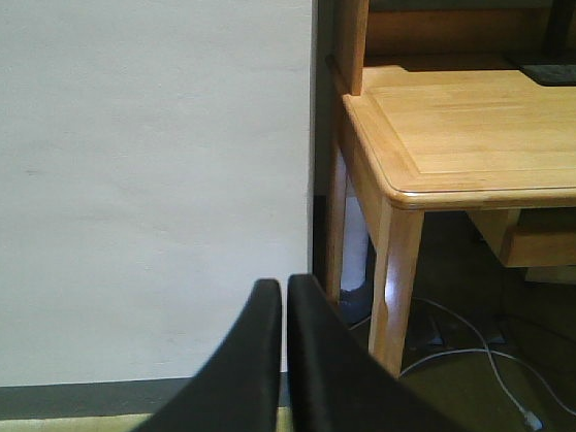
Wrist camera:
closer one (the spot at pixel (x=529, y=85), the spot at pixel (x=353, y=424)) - The spot at pixel (x=353, y=424).
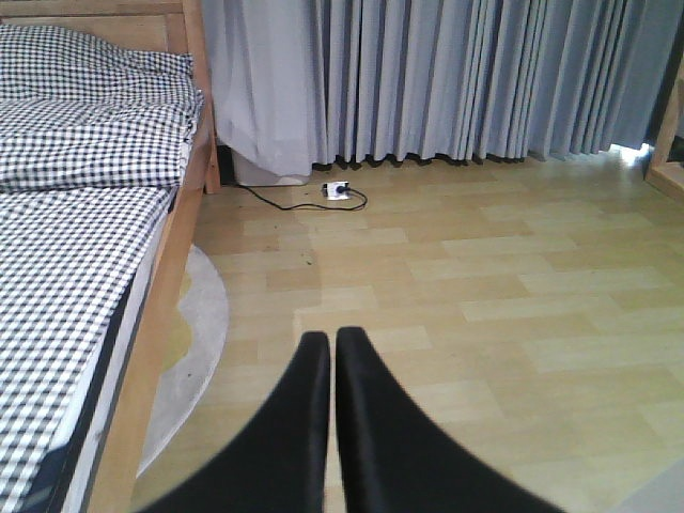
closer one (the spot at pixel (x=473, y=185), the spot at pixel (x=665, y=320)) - The spot at pixel (x=665, y=320).
